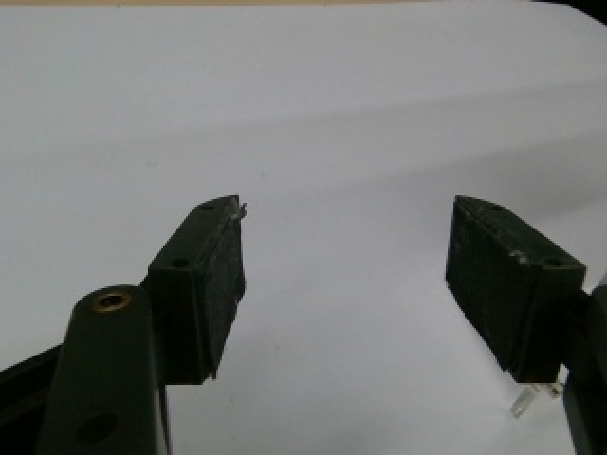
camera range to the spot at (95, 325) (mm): 66
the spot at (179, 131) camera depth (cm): 25.8
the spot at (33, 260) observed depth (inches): 7.3
